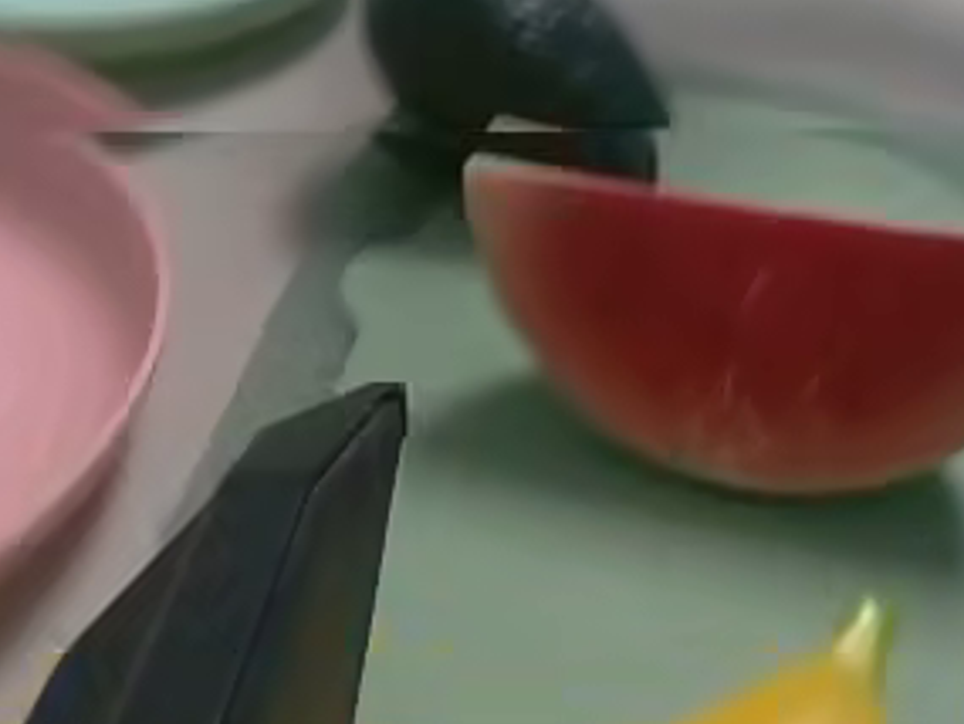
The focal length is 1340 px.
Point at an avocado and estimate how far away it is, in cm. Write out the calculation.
Pixel: (485, 28)
Edge pixels: (370, 34), (617, 23)
Span in the image = √((617 - 370)² + (34 - 23)²) = 247 px
Real span ≈ 6.4 cm
Depth = focal length × real span / span in the image = 1340 × 6.4 / 247 = 34.7 cm
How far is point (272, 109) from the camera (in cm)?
37.1
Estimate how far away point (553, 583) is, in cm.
26.6
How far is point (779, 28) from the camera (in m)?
0.441
